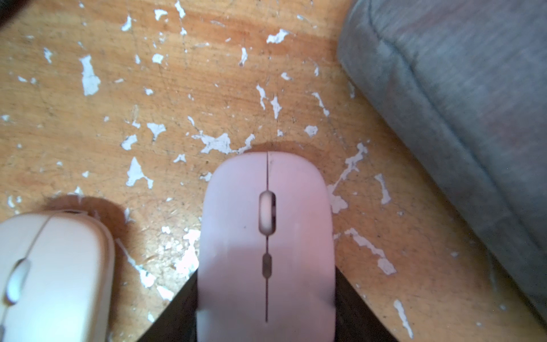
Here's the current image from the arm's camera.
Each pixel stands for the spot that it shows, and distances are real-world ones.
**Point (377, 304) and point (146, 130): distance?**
15 centimeters

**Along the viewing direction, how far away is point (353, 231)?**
10 centimeters

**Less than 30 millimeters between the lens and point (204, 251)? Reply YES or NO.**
NO

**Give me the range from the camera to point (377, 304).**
10 centimeters

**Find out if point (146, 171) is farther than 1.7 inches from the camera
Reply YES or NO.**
YES

